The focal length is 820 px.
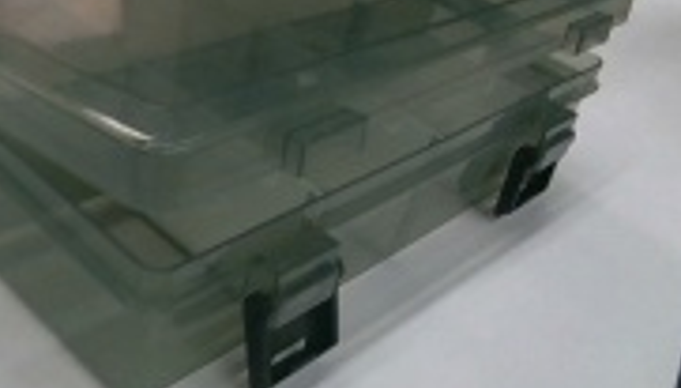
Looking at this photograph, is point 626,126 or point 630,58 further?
point 630,58

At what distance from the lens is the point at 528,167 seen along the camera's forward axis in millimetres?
263

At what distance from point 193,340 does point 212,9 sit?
0.394 ft

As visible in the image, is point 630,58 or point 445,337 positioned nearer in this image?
point 445,337

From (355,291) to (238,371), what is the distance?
0.159ft

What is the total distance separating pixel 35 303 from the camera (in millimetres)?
181

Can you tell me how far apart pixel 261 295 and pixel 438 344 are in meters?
0.068

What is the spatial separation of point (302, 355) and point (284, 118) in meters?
0.056

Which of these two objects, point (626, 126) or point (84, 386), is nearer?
point (84, 386)

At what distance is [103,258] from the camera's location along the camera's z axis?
0.150 metres

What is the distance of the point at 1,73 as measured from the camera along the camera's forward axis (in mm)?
162

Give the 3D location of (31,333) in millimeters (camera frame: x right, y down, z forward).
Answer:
(-71, 32, 179)

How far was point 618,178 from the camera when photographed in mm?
322

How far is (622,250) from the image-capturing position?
11.14 inches

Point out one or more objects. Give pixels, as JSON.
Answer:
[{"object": "box", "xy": [220, 96]}]

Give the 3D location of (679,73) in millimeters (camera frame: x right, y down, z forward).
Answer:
(154, -55, 421)

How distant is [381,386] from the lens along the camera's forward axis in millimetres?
201

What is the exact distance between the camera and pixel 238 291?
0.170 m
